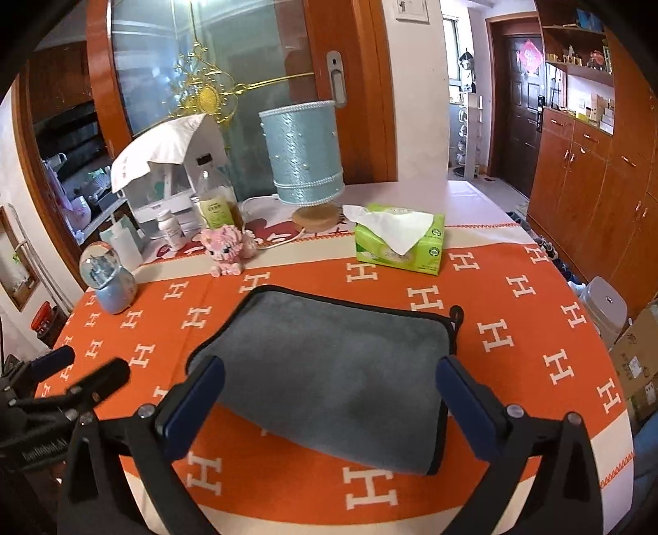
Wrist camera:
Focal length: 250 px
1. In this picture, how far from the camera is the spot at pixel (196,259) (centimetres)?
48.9 centimetres
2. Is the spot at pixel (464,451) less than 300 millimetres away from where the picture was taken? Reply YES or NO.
YES
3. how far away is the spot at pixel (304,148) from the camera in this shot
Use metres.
0.376 metres
